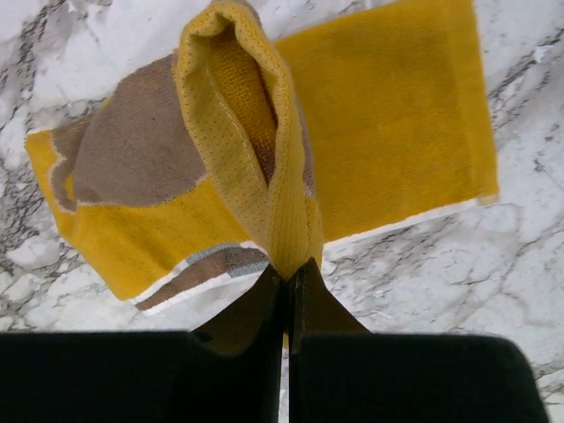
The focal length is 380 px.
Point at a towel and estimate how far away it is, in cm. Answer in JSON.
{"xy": [263, 149], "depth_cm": 13.2}
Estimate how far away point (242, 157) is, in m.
0.134
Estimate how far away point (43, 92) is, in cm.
22.6
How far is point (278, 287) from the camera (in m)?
0.108
